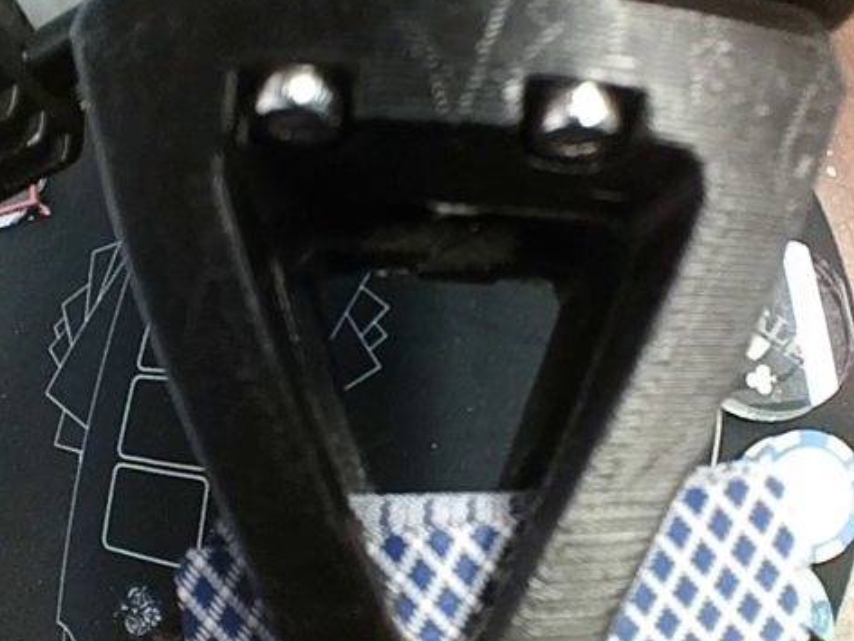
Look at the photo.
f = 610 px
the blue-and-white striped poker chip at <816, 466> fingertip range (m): 0.12
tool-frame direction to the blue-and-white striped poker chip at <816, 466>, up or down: down
